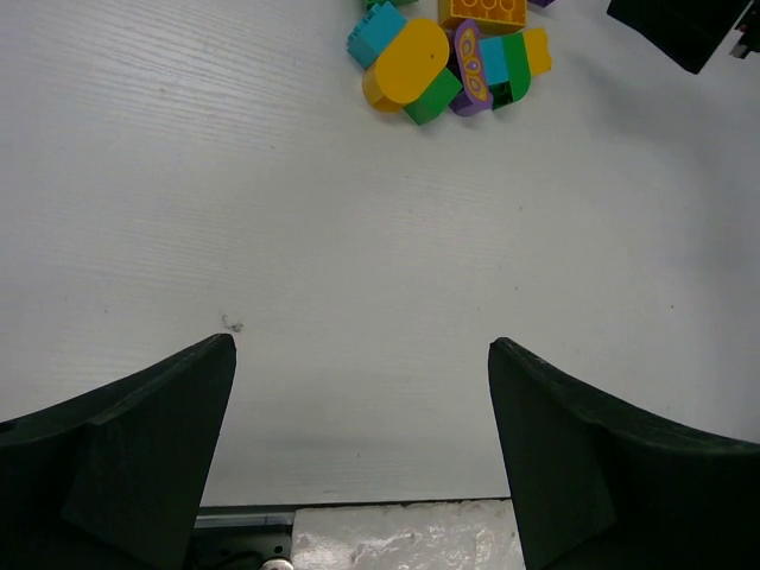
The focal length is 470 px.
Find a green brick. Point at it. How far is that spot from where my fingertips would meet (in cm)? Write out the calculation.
Where the fingertips would meet: pixel (357, 345), depth ≈ 14.9 cm
Green brick: pixel (444, 88), depth ≈ 32.3 cm
Ahead = object depth − fingertip depth = 32.3 − 14.9 = 17.4 cm
Right of the fingertips ≈ 5.4 cm
Down from the fingertips ≈ -15.9 cm
Total distance = √(ahead² + right² + down²) = √(17.4² + 5.4² + (-15.9)²) = 24.2 cm
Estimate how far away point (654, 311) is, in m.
0.453
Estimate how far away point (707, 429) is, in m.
0.499
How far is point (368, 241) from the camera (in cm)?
35.3
